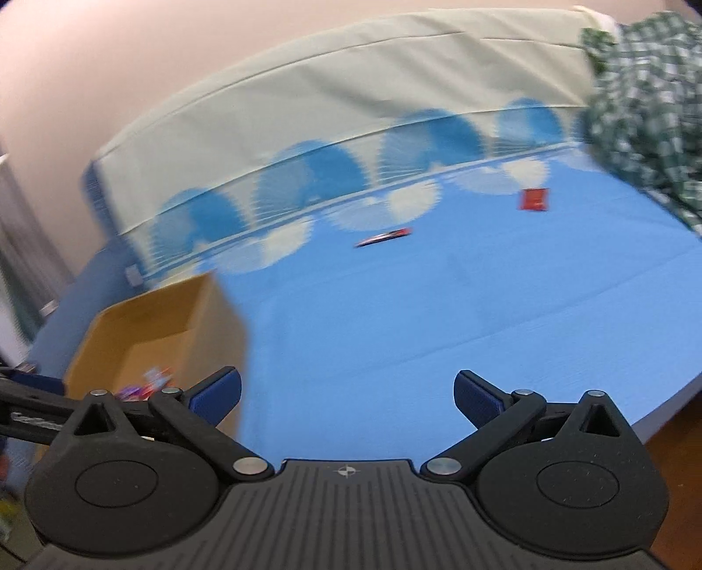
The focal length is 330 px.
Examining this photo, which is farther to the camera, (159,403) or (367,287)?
(367,287)

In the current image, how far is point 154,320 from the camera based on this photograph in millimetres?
527

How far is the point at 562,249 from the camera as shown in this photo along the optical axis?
0.463m

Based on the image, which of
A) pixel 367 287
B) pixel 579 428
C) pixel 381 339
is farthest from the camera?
pixel 367 287

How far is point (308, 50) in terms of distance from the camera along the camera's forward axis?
0.576m

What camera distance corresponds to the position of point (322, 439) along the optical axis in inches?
14.11

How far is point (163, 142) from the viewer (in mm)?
627

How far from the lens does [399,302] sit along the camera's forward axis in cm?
49.2

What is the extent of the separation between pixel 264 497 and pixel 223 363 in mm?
414

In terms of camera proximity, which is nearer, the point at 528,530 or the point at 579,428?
the point at 528,530

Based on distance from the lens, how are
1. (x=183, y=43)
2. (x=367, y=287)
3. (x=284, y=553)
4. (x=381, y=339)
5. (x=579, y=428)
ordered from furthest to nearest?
(x=183, y=43) → (x=367, y=287) → (x=381, y=339) → (x=579, y=428) → (x=284, y=553)

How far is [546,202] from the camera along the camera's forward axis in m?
0.565

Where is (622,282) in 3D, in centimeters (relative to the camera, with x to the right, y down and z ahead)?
(41.9, -1.8, 37.2)

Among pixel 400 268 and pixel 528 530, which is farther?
pixel 400 268

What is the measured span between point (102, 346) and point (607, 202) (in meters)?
1.044

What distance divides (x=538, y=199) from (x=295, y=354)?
561mm

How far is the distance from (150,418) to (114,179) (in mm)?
847

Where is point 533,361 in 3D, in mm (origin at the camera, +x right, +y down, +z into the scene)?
(224, 81, 346)

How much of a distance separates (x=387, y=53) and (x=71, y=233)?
45.64 inches

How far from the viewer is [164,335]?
55.1 centimetres

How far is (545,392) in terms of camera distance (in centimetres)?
31.2

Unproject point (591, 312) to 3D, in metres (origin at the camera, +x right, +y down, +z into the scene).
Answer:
(0.333, 0.026, 0.360)

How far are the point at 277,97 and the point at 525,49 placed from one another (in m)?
0.645
